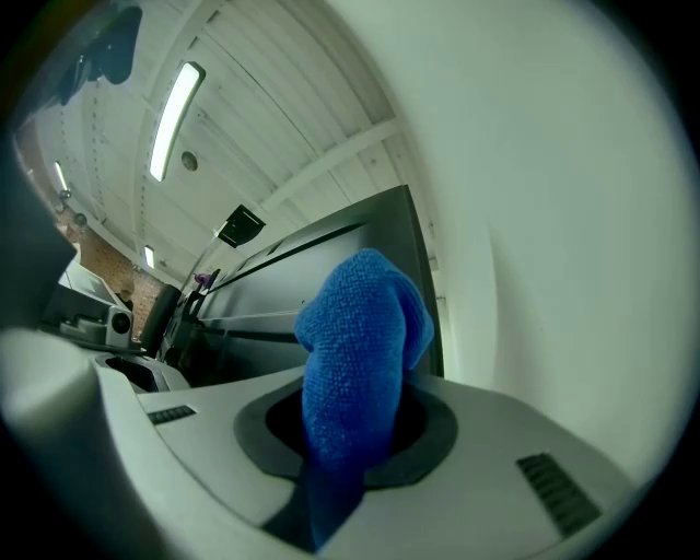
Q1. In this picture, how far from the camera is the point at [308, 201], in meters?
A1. Depth: 1.52 m.

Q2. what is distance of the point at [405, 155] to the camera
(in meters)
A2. The point at [405, 155] sits about 1.07 m away.

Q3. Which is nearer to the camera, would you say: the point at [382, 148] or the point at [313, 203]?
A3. Should be the point at [382, 148].

